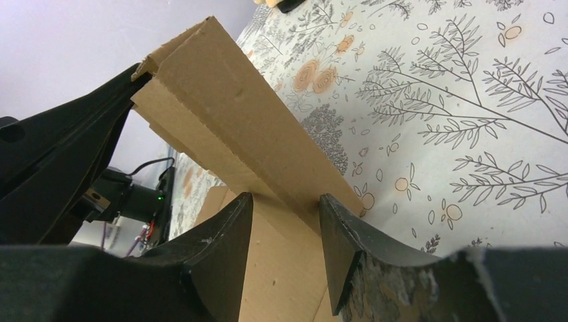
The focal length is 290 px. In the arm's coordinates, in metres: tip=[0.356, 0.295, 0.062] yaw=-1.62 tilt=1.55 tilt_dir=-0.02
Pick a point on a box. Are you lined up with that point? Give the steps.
Box: at (209, 105)
Spot straight below the gripper: (285, 199)
Offset right in the image ≈ 0.020 m, ignoring height (the point only appears left of the landing spot because of the viewpoint)
Offset up in the image ≈ 0.012 m
Image right, in the arm's axes = (cos(yaw), sin(yaw)) = (cos(-1.62), sin(-1.62)) = (-0.049, -0.999)
Image up, in the arm's axes = (-sin(yaw), cos(yaw)) = (0.999, -0.049)
Move = offset right * image right + offset up * image up = 0.020 * (-0.049, -0.999) + 0.012 * (0.999, -0.049) = (0.011, -0.021) m
New position = tip + move = (0.356, 0.295) + (0.011, -0.021) = (0.367, 0.274) m
Distance to move = sqrt(0.011^2 + (-0.021)^2) = 0.024 m
Lined up (within 0.02 m)? 0.024 >= 0.02, so no
